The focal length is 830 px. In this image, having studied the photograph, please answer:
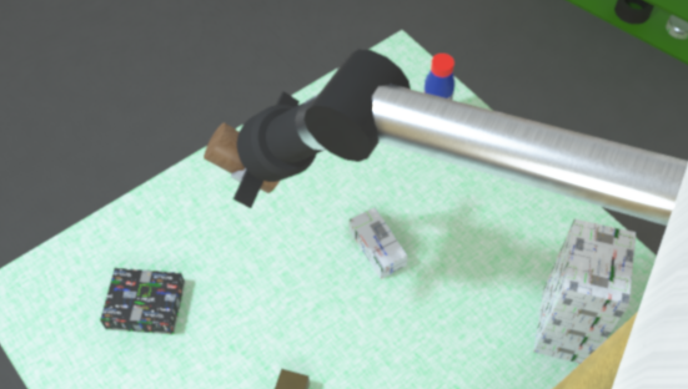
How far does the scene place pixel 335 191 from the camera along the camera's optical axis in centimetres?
114.2

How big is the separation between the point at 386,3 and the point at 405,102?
203.9cm

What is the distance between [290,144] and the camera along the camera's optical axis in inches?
28.76

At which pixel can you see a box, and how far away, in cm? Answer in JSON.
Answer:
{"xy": [377, 242], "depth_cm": 106.4}

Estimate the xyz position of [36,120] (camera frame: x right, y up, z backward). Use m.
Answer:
(-0.857, 0.208, -2.346)

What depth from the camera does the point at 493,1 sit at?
2.587m

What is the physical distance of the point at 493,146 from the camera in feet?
1.928

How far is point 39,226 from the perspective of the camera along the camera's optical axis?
85.01 inches

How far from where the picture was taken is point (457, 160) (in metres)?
0.609

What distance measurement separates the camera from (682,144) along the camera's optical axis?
2.282m

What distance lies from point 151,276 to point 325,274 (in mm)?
218

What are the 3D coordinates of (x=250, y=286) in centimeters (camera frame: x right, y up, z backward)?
(-12.0, -11.8, -106.6)

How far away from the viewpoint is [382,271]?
105.2cm
